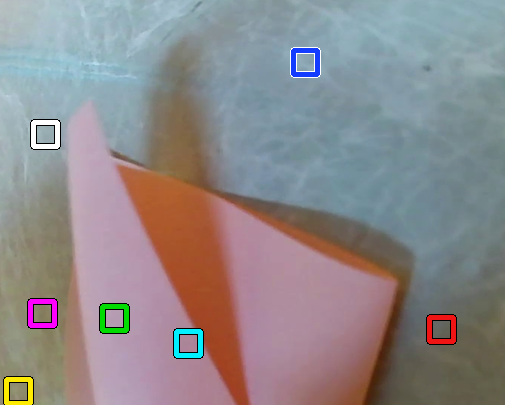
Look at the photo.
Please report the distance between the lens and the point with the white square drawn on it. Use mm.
167 mm
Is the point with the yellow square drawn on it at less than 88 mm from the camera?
no
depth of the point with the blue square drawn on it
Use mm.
83 mm
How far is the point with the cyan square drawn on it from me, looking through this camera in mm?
97 mm
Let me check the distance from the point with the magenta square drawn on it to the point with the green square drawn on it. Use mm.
65 mm
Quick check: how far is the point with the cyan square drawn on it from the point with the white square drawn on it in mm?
107 mm
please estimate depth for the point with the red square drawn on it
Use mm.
63 mm
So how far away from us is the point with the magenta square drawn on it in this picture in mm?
167 mm
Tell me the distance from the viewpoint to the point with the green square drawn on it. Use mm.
118 mm
